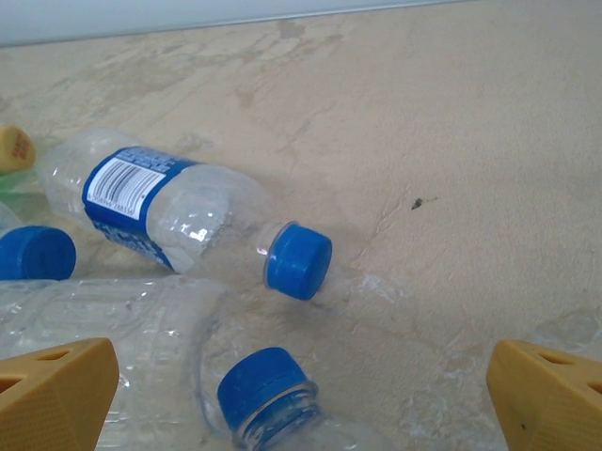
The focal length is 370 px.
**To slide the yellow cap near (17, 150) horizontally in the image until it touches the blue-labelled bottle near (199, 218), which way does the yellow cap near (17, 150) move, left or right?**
Right

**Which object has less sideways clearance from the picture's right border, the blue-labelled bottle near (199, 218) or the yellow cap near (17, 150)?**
The blue-labelled bottle

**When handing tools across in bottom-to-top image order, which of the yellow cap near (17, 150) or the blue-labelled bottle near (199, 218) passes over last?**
The yellow cap

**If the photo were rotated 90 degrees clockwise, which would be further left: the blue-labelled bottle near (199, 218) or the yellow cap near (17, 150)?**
The blue-labelled bottle

